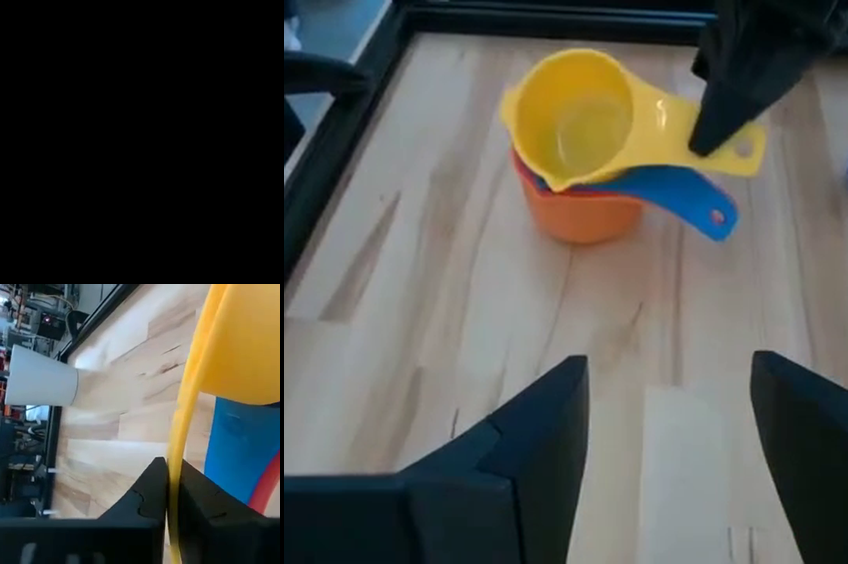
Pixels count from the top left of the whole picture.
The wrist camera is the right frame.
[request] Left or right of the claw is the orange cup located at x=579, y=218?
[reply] left
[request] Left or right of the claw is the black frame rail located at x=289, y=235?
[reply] left
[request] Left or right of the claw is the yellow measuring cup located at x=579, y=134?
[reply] left
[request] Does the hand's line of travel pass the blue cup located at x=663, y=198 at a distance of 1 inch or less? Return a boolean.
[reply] true
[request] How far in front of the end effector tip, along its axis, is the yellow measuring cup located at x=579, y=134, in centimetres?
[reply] 22.0 centimetres
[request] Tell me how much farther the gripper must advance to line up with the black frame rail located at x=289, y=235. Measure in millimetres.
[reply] 217 millimetres
